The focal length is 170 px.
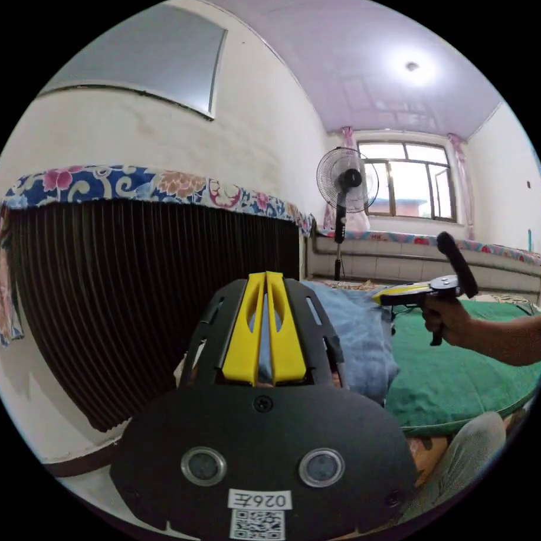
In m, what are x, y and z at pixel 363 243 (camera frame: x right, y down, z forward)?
(1.019, -0.298, 1.642)

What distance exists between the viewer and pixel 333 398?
4.5 cm

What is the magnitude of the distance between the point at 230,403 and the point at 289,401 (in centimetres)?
2.0

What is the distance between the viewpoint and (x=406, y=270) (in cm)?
143.9

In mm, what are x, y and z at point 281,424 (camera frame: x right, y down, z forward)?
(3, 49, 39)

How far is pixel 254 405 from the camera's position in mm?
44

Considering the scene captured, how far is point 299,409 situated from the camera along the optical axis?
43 mm

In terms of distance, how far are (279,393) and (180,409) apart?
0.119ft

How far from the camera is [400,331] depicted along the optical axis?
0.530 m

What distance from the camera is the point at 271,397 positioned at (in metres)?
0.047

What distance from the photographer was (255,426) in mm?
38

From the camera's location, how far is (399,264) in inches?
57.96

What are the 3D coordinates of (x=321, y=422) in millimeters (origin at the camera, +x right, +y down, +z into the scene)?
(17, 49, 38)

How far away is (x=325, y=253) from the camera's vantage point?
1.877m

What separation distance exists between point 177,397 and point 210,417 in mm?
15
